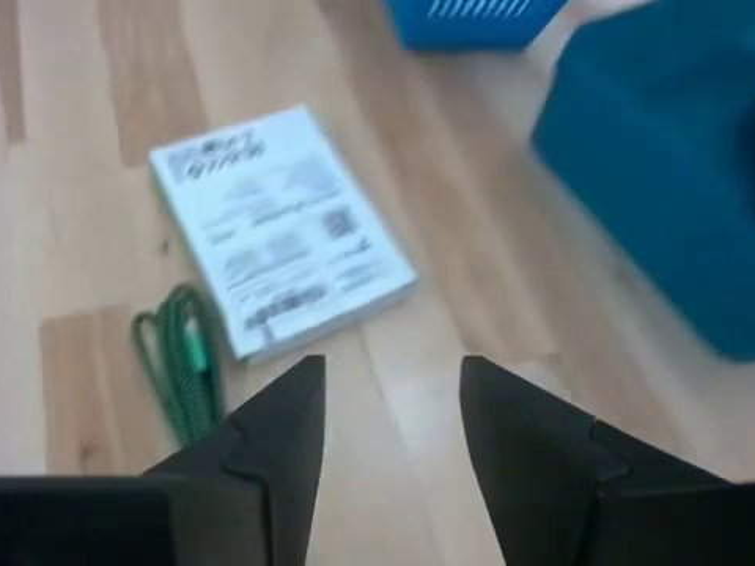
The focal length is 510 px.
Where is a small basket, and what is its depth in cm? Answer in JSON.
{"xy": [441, 24], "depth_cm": 30.6}
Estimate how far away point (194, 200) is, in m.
0.23
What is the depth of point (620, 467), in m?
0.06
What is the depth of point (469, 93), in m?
0.31
